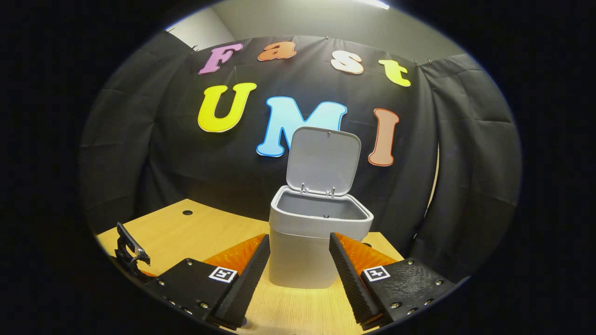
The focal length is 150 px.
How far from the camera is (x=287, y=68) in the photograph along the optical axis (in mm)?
556

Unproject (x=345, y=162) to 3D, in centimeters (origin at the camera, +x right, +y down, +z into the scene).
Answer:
(12.2, -2.7, 38.2)

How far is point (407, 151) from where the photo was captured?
0.58 meters

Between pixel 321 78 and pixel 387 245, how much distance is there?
0.94 m

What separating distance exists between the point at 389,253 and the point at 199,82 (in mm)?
1390

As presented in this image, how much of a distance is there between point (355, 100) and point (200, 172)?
82.5 centimetres

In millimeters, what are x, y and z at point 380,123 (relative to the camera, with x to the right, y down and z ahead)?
(363, -241, 561)

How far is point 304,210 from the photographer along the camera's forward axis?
412 millimetres

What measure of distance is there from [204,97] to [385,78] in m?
0.96

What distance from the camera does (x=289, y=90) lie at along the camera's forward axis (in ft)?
1.84

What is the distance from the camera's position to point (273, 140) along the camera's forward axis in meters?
0.57

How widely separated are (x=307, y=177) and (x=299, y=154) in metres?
0.07

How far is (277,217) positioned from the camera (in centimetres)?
23.6

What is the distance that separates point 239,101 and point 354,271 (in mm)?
724

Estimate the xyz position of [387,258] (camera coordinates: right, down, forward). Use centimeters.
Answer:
(6.6, 7.5, 7.9)

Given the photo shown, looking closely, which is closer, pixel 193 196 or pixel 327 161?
pixel 327 161

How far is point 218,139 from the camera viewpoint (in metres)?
0.59

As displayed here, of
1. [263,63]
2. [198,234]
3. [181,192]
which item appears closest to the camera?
[198,234]

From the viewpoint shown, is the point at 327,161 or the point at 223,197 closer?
the point at 327,161

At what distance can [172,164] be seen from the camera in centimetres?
61.4

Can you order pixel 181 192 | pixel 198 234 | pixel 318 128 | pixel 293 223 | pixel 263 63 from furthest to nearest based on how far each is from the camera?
pixel 181 192 > pixel 263 63 > pixel 198 234 > pixel 318 128 > pixel 293 223

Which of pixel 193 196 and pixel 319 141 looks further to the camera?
pixel 193 196

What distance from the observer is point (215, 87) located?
0.56 metres
